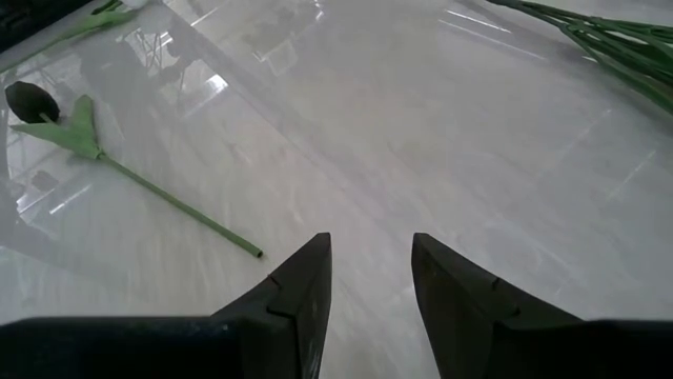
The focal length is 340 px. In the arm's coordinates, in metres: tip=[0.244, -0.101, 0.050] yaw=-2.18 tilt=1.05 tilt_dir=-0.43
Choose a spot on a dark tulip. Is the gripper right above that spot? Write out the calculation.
Dark tulip: at (31, 102)
Going straight down, the gripper lands at: (399, 302)
Offset right in the picture ≈ -0.306 m
Offset up in the picture ≈ 0.195 m
Picture right, in the arm's axes = (cos(yaw), sin(yaw)) = (cos(-2.18), sin(-2.18)) = (-0.572, -0.820)
Picture up, in the arm's axes = (-sin(yaw), cos(yaw)) = (0.820, -0.572)
Move = offset right × picture right + offset up × picture up = -0.306 × (-0.572, -0.820) + 0.195 × (0.820, -0.572) = (0.335, 0.139) m
New position = tip + move = (0.244, -0.101) + (0.335, 0.139) = (0.579, 0.038) m
Distance to move = √(0.335² + 0.139²) = 0.363 m
Lined up (within 0.02 m)? 0.363 ≥ 0.02, so no
